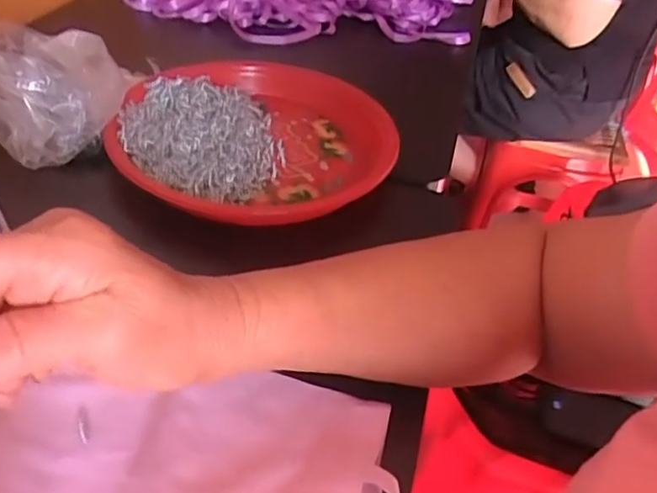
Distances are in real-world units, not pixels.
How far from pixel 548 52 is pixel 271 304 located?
1.014 m

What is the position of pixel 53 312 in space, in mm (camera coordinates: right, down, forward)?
(-99, 24, 219)

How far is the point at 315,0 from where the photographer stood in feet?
2.534

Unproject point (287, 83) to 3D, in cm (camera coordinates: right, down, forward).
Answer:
(-4.1, -15.9, 60.4)

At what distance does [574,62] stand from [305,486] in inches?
41.10

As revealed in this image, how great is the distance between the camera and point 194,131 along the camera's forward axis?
514 millimetres

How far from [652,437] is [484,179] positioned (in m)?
1.114

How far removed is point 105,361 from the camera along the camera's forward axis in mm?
225

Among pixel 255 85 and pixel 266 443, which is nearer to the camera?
pixel 266 443

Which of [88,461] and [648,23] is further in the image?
[648,23]

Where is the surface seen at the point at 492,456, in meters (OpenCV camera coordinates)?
(0.174, 0.223, 0.663)

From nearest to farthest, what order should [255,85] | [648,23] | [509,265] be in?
[509,265] → [255,85] → [648,23]

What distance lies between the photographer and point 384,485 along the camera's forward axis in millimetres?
285

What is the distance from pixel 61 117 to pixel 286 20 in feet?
1.269

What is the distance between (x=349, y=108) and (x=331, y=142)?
0.133 ft

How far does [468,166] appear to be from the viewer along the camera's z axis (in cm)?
141.9

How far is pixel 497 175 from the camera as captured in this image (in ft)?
4.242

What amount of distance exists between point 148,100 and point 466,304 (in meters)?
0.344

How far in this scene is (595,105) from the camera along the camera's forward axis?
117.8cm

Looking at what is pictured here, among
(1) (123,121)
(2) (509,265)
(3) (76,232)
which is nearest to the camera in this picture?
(3) (76,232)

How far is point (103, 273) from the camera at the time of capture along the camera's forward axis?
0.220 meters

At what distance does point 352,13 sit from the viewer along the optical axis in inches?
31.20
